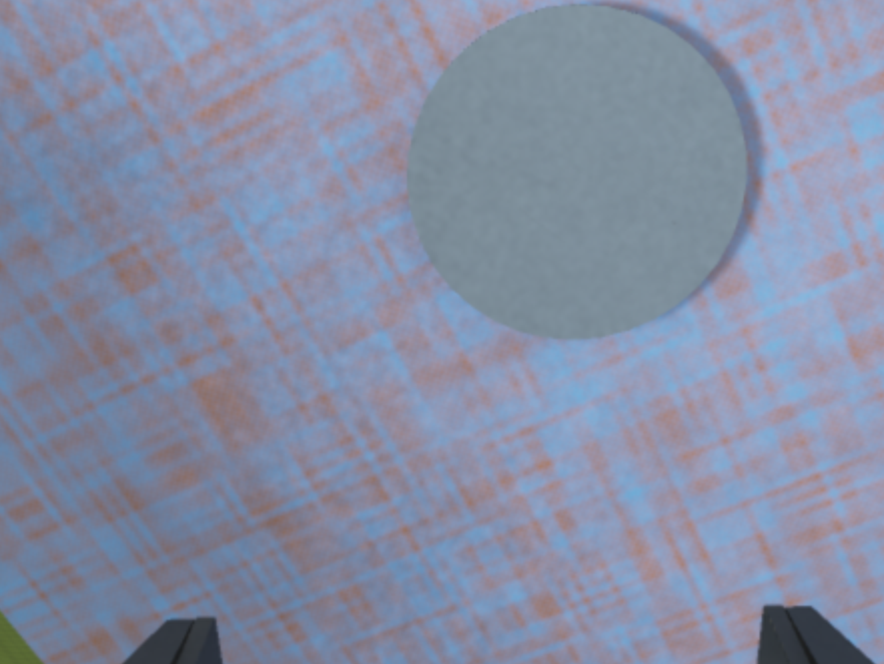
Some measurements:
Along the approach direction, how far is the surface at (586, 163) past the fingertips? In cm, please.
16.9 centimeters
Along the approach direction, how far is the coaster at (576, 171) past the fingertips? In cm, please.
16.9 centimeters
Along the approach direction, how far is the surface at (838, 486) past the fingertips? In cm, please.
16.8 centimeters
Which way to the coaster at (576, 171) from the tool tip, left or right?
right
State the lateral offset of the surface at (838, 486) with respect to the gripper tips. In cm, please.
right by 11.4 centimeters
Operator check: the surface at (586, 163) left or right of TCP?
right
